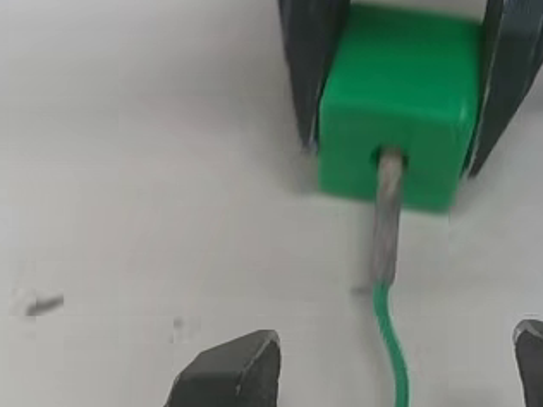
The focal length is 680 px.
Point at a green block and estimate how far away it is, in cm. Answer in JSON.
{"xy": [401, 90], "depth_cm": 12.4}
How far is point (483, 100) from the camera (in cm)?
12.5
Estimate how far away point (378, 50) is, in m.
0.129
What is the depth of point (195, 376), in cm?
7.6
